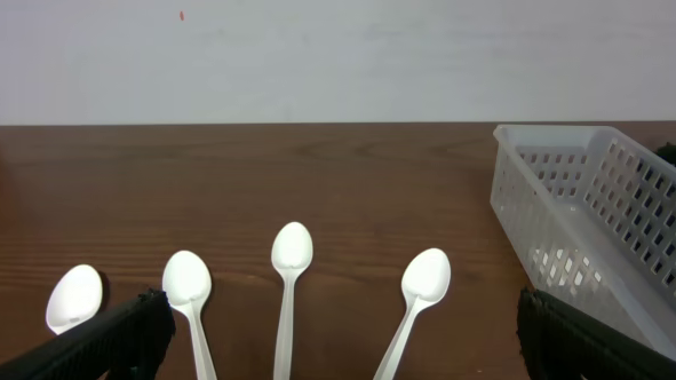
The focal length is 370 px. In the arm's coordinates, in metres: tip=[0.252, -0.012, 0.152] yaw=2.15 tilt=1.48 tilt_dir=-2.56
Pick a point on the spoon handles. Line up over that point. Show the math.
Spoon handles: at (285, 333)
Where the gripper would land: below the picture
Gap right in the picture ~ -0.038 m
Gap up in the picture ~ 0.113 m
Picture right, in the arm's axes = (cos(yaw), sin(yaw)) = (cos(2.15), sin(2.15)) = (-0.547, 0.837)
Picture up, in the arm's axes = (-sin(yaw), cos(yaw)) = (-0.837, -0.547)
Move = gap right * picture right + gap up * picture up = -0.038 * (-0.547, 0.837) + 0.113 * (-0.837, -0.547) = (-0.074, -0.094) m
Target = tip + move = (0.252, -0.012) + (-0.074, -0.094) = (0.178, -0.106) m
Distance to move = sqrt((-0.074)**2 + (-0.094)**2) = 0.120 m
Lined up already (within 0.02 m)? 0.120 >= 0.02, so no
